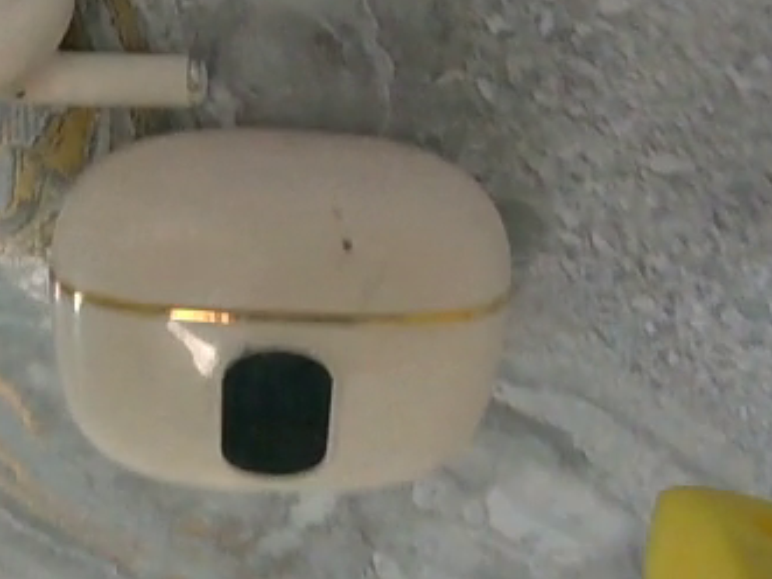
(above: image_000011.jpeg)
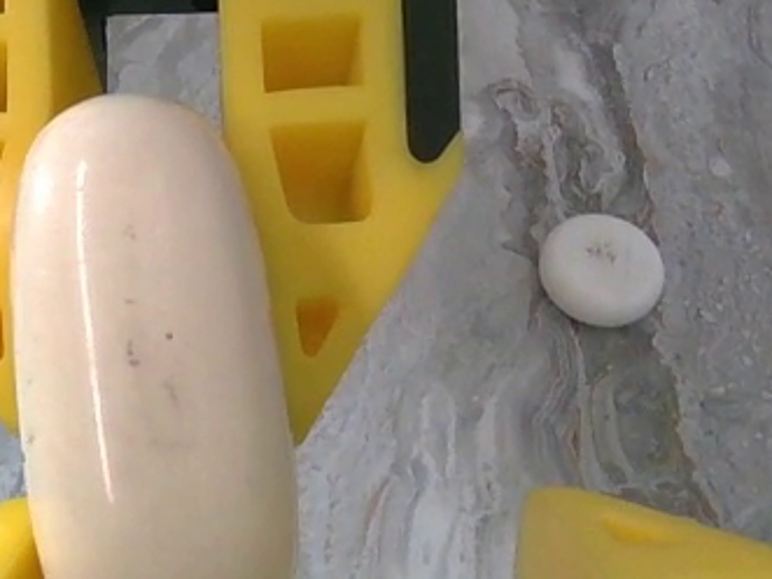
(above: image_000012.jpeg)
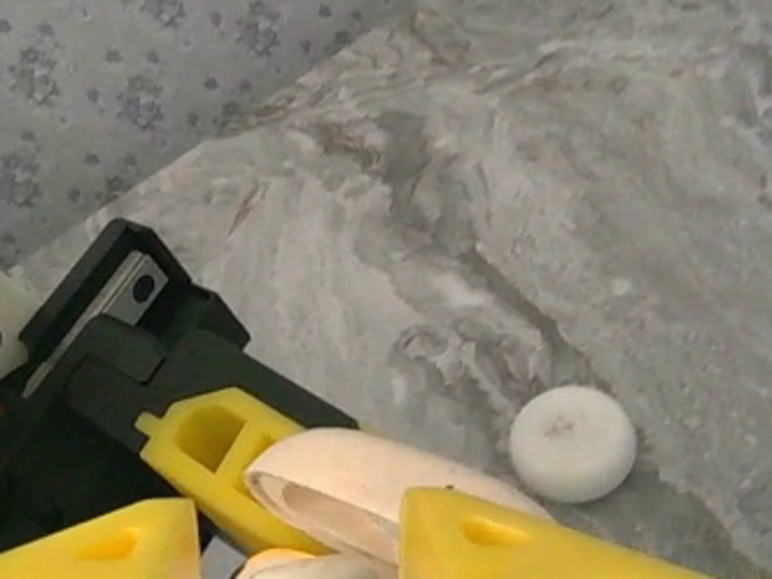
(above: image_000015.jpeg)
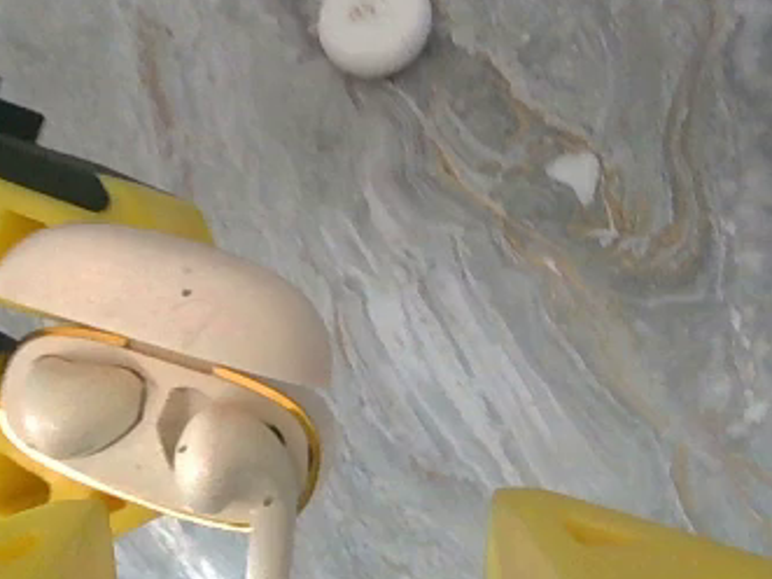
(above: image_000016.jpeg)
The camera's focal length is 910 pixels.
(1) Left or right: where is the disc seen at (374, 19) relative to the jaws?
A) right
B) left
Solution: A) right
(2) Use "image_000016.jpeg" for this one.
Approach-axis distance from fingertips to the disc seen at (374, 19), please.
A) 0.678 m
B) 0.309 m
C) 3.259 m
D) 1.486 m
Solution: B) 0.309 m
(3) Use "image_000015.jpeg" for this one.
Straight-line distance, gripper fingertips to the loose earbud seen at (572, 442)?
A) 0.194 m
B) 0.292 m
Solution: B) 0.292 m
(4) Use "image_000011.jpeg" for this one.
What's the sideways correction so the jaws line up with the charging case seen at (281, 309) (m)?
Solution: 0.002 m left
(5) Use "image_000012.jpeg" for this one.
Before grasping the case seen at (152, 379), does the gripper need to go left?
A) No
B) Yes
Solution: B) Yes
